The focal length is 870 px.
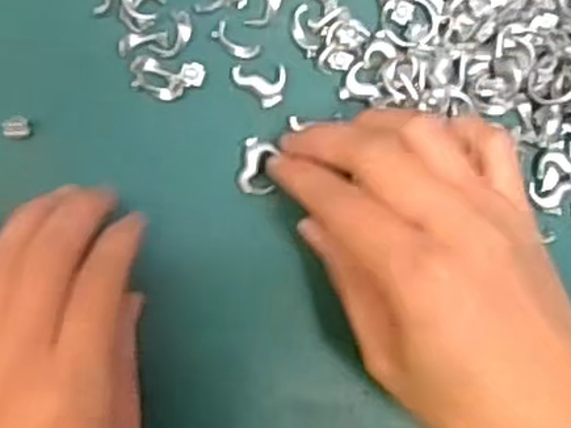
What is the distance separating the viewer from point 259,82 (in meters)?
0.33

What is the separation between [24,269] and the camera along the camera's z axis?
26.6 centimetres

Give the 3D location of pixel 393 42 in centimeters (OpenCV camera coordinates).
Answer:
(4.0, -6.6, 34.0)

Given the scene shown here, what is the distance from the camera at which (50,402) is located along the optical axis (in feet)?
0.80

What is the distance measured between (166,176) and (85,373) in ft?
0.32

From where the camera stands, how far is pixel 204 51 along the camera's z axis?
0.33 metres

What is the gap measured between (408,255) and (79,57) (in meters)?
0.15

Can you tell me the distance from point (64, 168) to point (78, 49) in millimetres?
45

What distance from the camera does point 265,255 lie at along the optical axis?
1.087 feet

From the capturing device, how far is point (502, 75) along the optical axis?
341 mm

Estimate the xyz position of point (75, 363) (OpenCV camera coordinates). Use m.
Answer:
(-0.062, 0.044, 0.250)

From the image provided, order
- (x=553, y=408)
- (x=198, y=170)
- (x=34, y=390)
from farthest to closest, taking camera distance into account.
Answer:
(x=198, y=170), (x=553, y=408), (x=34, y=390)

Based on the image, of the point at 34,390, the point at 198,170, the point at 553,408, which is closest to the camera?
the point at 34,390

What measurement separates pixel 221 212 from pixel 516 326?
11.6 cm

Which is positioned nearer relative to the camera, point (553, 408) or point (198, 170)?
point (553, 408)

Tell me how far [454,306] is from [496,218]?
3.3cm

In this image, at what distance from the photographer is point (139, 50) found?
32.5 cm

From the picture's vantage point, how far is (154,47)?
1.070 feet

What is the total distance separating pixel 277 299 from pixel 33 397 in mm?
112

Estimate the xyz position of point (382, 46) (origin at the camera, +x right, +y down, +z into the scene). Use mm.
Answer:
(36, -64, 340)

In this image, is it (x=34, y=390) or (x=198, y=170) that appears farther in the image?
(x=198, y=170)

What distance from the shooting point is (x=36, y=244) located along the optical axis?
0.890ft
